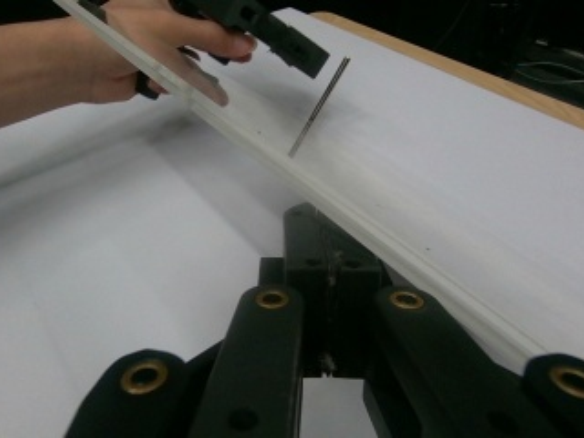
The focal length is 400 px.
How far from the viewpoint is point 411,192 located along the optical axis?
315 mm

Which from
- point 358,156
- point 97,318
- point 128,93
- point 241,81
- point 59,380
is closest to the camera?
point 59,380

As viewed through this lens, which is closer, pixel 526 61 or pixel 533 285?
pixel 533 285

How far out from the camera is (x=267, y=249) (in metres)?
0.272

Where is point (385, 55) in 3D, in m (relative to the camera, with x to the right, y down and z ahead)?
(0.114, -0.199, 0.487)

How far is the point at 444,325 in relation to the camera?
6.7cm

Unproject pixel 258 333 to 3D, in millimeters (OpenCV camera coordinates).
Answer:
(-6, 18, 64)

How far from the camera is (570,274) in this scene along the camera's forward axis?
263 millimetres

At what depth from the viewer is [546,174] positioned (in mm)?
335

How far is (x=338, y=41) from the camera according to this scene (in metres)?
0.517

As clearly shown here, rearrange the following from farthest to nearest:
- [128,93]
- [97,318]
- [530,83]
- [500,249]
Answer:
[530,83], [128,93], [500,249], [97,318]

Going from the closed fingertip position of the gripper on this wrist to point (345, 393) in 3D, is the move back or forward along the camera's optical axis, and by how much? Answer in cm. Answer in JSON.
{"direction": "forward", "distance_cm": 9.3}

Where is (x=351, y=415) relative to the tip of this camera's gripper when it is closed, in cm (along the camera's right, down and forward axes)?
(2.5, 9.2, 8.6)

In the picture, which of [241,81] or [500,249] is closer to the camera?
[500,249]

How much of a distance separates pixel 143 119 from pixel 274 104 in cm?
13.1

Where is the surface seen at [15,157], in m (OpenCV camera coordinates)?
(-0.245, -0.054, 0.339)

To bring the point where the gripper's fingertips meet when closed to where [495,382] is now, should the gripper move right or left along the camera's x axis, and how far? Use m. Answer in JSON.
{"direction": "right", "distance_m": 0.023}

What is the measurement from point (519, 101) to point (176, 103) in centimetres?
37.7

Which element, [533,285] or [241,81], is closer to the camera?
[533,285]

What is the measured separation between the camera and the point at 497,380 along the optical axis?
2.16 inches

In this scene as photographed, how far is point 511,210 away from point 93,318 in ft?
0.984

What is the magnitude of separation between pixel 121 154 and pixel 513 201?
32.6cm

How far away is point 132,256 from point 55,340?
6.8 centimetres

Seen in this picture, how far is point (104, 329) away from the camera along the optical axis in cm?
22.9

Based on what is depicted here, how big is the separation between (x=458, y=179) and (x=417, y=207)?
2.05 inches

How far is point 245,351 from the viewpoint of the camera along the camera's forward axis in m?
0.060

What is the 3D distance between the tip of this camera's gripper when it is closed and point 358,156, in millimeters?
248
